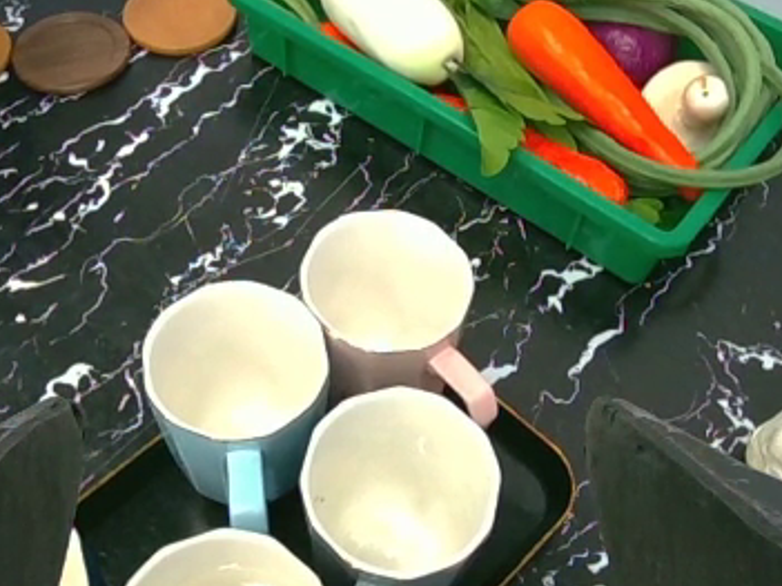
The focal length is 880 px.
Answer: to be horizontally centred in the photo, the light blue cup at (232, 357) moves right.
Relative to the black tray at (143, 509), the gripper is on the right.
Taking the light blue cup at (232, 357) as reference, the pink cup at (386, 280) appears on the right side in the photo.
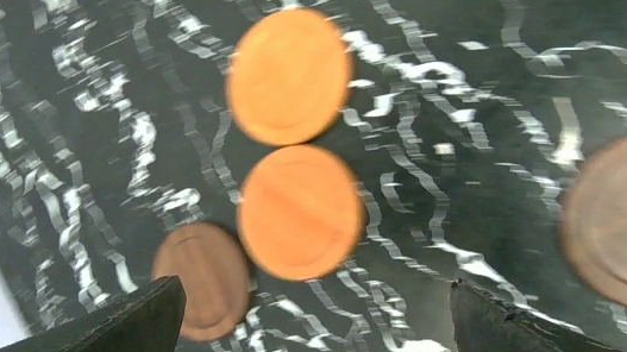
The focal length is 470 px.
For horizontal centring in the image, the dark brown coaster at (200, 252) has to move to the right.
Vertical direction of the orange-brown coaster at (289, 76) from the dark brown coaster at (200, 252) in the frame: up
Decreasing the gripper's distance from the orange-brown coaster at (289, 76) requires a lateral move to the left.
